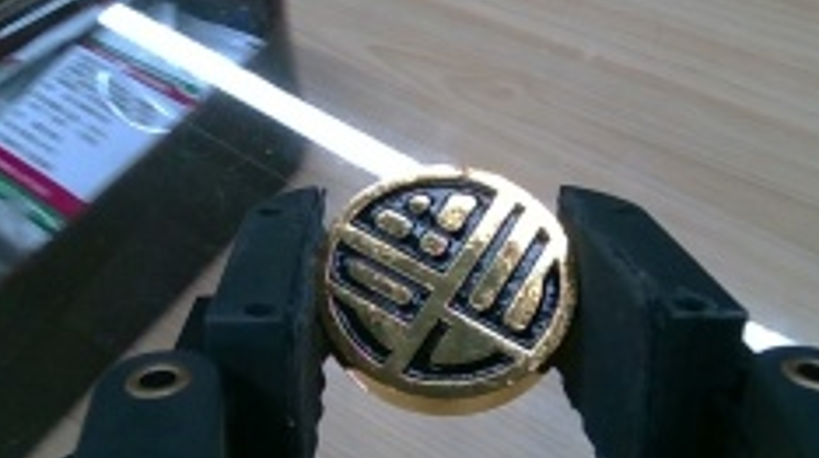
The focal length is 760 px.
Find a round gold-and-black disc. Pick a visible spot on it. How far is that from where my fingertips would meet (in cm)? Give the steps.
Where the fingertips would meet: pixel (433, 236), depth ~ 11.2 cm
Round gold-and-black disc: pixel (449, 284), depth ~ 8.3 cm
Ahead = object depth - fingertip depth = 8.3 - 11.2 = -2.9 cm
Right of the fingertips ~ -0.1 cm
Down from the fingertips ~ 0.4 cm
Total distance = sqrt(ahead**2 + right**2 + down**2) = sqrt((-2.9)**2 + (-0.1)**2 + 0.4**2) = 2.9 cm
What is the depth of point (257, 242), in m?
0.085
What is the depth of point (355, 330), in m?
0.082
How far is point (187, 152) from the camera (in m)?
0.226
